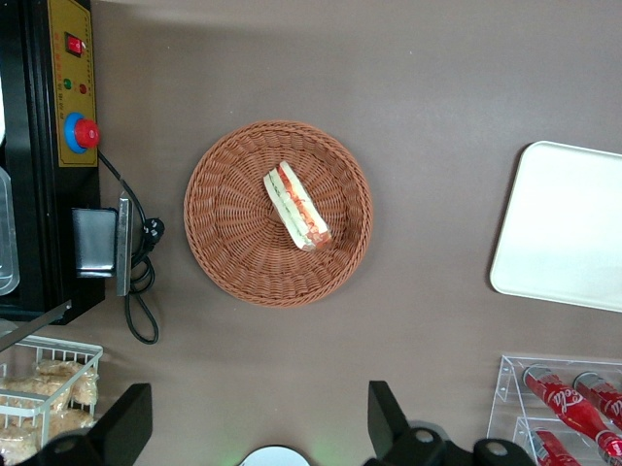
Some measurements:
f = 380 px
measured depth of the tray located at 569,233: 64.1 cm.
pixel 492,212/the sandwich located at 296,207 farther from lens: Pixel 492,212.
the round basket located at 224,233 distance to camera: 61.9 cm.
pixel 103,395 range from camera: 69.1 cm.
